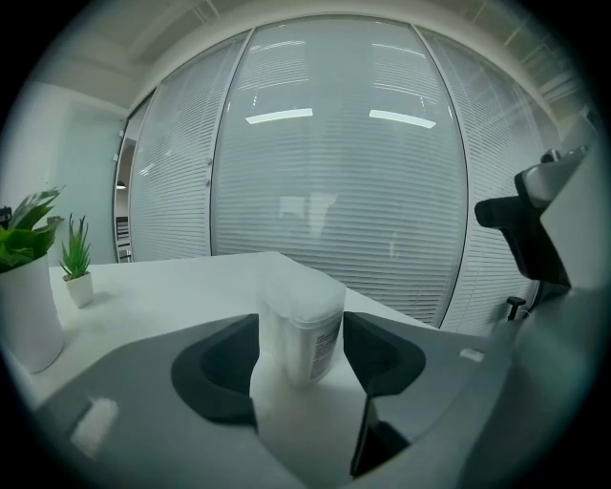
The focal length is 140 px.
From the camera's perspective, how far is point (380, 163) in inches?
16.86

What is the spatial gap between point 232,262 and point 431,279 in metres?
0.705

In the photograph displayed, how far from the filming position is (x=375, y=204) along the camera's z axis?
1.492 feet

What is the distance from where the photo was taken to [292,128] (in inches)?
18.25

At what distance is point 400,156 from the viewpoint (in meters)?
0.407

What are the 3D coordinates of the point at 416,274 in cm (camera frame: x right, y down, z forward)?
(41.9, 11.5, 45.6)

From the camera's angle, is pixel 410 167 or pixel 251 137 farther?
pixel 251 137

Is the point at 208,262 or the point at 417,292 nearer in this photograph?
the point at 208,262

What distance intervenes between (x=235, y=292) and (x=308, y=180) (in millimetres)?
427

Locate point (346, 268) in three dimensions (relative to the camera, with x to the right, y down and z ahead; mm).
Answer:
(149, 91, 508)

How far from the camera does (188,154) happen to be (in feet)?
1.792

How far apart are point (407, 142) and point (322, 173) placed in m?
0.341

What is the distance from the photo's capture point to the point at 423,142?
0.376 meters

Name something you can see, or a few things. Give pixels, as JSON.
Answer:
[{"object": "lid", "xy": [304, 299]}, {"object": "container", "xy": [301, 326]}]

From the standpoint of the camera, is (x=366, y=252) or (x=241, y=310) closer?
(x=241, y=310)

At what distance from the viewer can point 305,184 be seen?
1.613ft

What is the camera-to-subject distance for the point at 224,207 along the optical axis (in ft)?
1.846

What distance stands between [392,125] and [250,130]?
562mm
